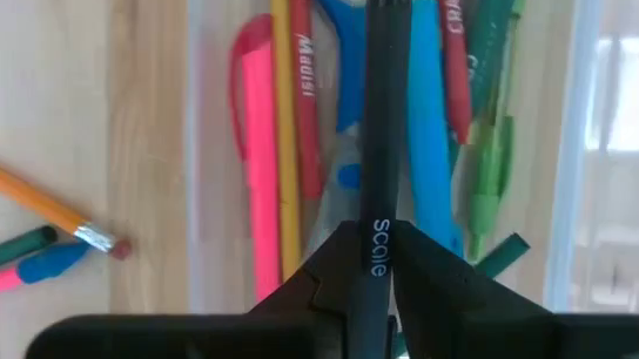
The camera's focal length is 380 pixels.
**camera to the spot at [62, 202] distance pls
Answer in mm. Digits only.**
156

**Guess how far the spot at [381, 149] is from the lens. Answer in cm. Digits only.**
9.4

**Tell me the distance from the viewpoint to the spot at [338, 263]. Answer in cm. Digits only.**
7.8

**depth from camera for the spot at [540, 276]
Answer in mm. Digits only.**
164

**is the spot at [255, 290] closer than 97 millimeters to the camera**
Nope

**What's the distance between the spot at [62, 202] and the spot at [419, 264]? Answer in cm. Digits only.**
14.6

